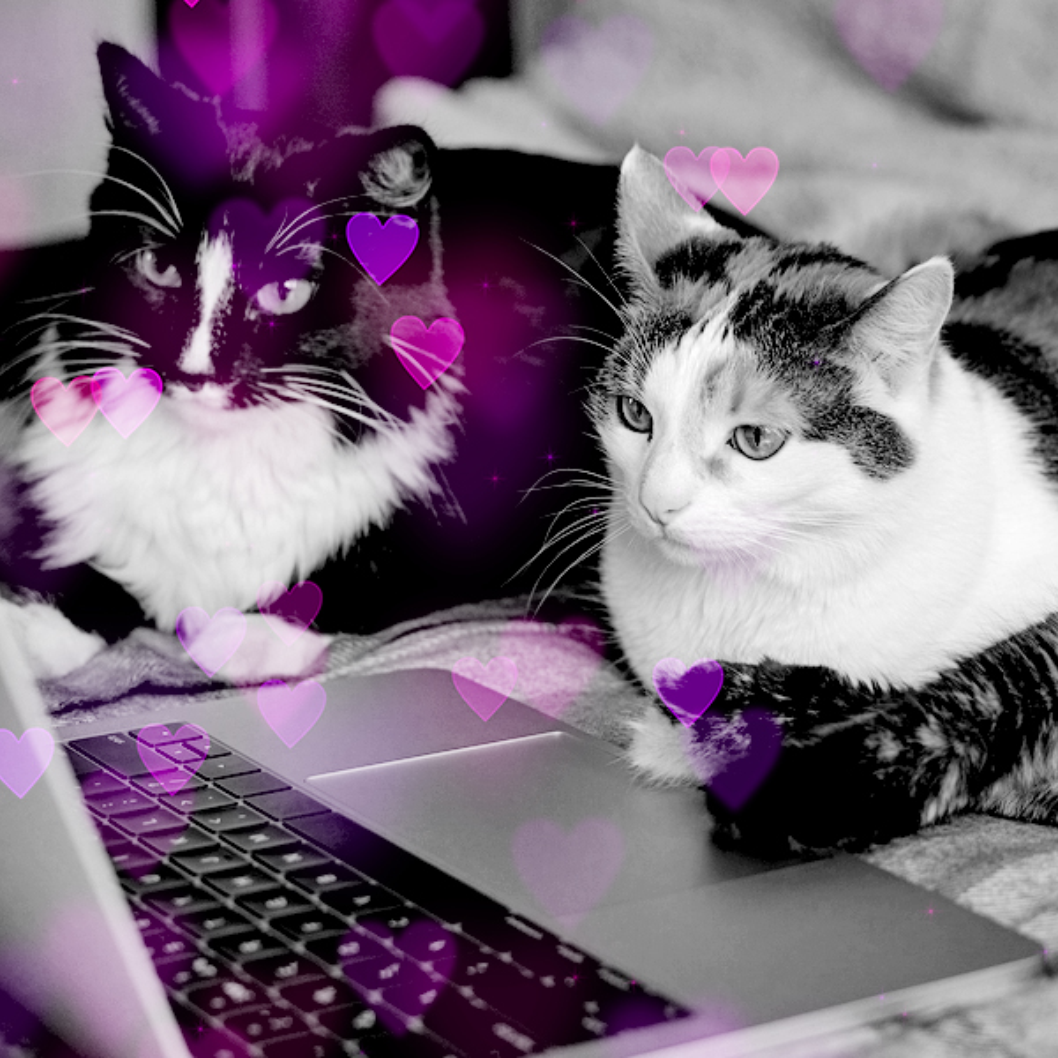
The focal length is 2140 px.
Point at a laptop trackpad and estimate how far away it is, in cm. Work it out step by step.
Location: (542, 826)
Edges: (309, 783), (769, 864)
Size in pixels = √((769 - 309)² + (864 - 783)²) = 467 px
Real size ≈ 13.6 cm
Depth = focal length · real size / size in pixels = 2140 · 13.6 / 467 = 62.3 cm
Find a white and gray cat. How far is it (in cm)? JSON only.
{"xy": [935, 434], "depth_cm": 74.3}
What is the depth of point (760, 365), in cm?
71.2
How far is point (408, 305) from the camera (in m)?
0.83
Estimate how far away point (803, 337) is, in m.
0.72
